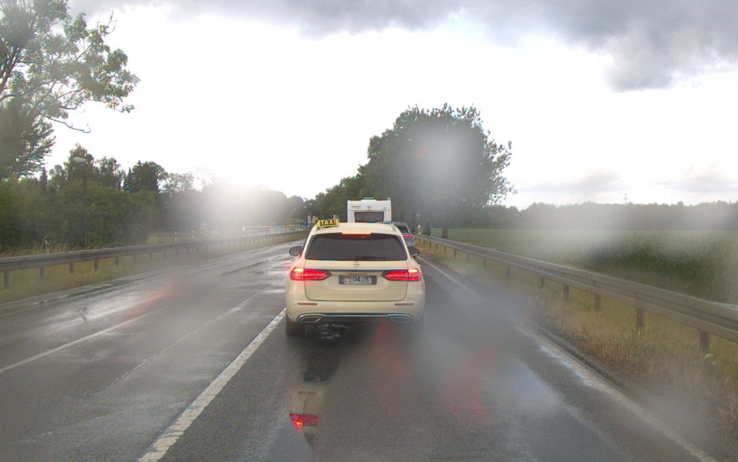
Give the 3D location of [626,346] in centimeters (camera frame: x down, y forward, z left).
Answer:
(122, 870, -285)

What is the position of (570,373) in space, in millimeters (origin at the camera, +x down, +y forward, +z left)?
(1374, 8038, -2050)

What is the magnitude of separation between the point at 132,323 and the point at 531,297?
7128 millimetres

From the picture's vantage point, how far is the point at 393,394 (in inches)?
373

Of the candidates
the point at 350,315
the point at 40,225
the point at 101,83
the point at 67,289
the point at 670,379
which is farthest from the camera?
the point at 40,225

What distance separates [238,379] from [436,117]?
5914 centimetres

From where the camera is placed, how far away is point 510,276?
19.7m

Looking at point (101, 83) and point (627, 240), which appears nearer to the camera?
point (101, 83)

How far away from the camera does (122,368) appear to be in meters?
8.54

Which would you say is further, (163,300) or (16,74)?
(16,74)

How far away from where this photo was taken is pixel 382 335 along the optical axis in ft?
32.8

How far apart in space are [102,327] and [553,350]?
6719mm

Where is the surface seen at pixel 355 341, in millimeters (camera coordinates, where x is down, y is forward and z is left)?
(1287, 9712, 164)

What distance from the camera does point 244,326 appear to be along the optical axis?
11.8 metres

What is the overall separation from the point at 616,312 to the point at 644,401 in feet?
13.1

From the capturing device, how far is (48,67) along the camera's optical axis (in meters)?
27.2

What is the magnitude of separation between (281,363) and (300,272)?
1.33m

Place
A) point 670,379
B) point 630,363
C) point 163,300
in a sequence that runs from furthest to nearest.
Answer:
point 163,300, point 630,363, point 670,379

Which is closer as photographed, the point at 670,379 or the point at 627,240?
the point at 670,379

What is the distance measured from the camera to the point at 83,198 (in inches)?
2402

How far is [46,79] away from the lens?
29.8 m

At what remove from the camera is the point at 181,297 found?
655 inches

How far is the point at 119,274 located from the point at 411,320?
16294 millimetres
